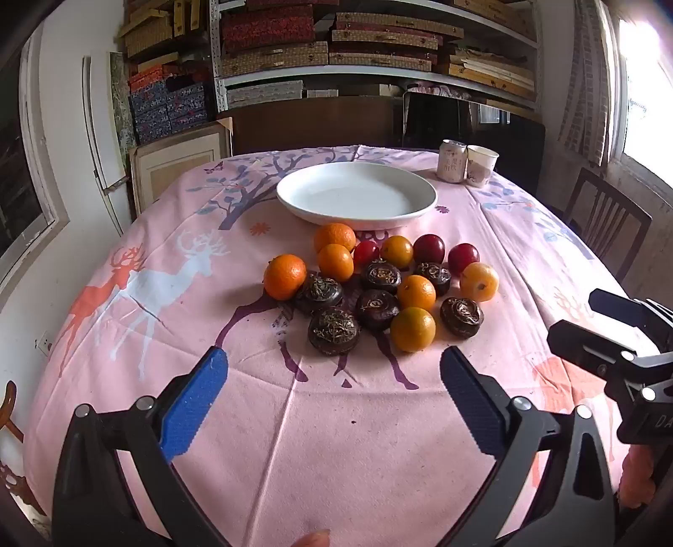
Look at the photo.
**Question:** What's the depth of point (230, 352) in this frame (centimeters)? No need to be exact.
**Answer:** It's about 21 cm away.

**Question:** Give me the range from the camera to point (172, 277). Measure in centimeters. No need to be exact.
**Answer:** 28 cm from the camera.

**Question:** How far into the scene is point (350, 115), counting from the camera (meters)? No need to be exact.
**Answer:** Approximately 1.10 m.

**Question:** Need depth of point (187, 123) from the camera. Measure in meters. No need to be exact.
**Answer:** Depth: 1.10 m.

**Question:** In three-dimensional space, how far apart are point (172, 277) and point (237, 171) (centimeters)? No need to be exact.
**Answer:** It's about 40 cm.

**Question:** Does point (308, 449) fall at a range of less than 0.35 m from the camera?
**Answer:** yes

